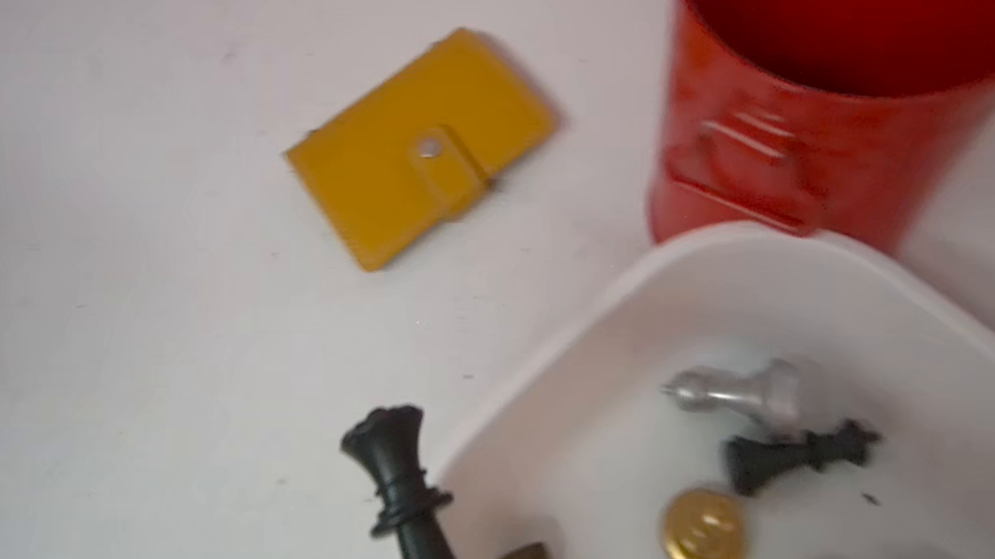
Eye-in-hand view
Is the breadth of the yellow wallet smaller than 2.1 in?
no

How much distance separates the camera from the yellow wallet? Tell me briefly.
Depth: 11.6 in.

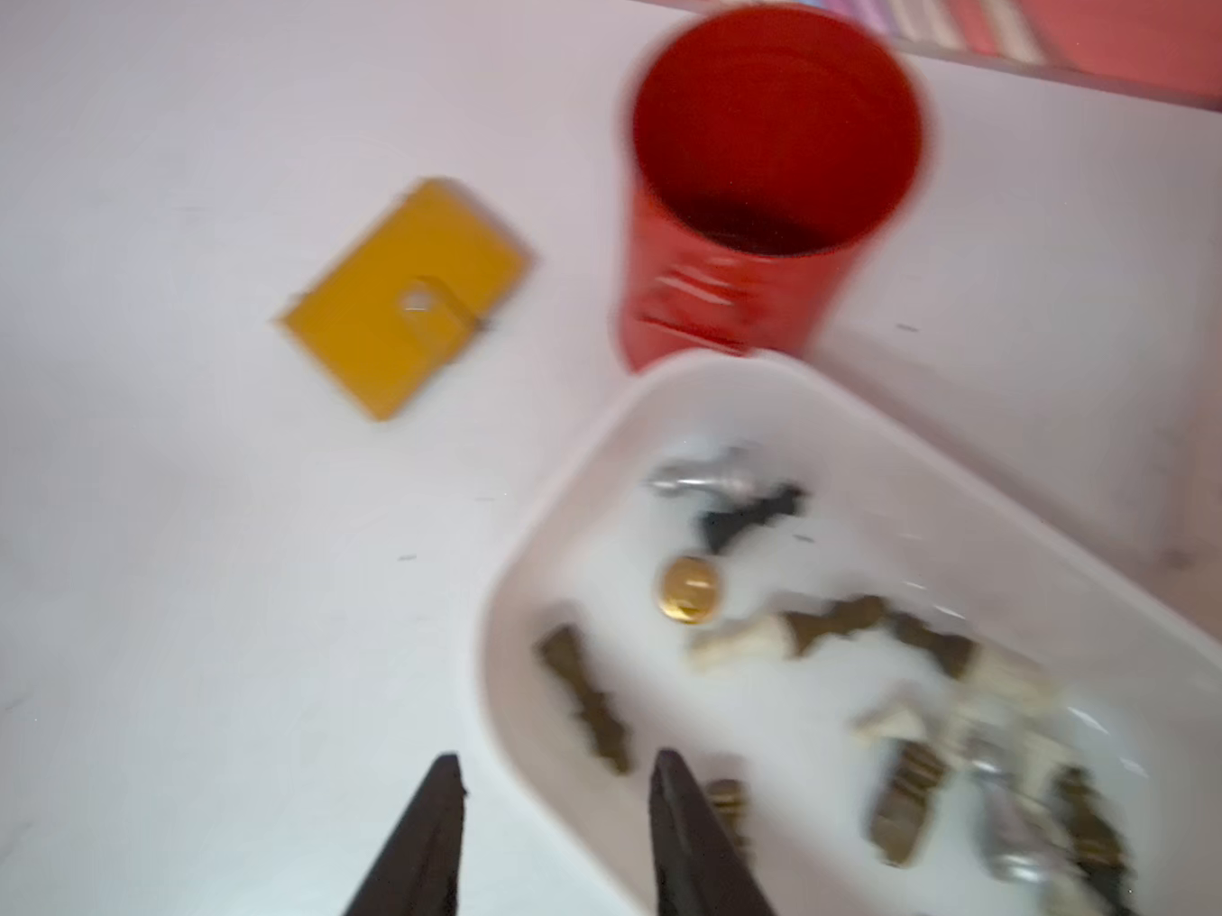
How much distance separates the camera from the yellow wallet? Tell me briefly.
Depth: 11.7 in.

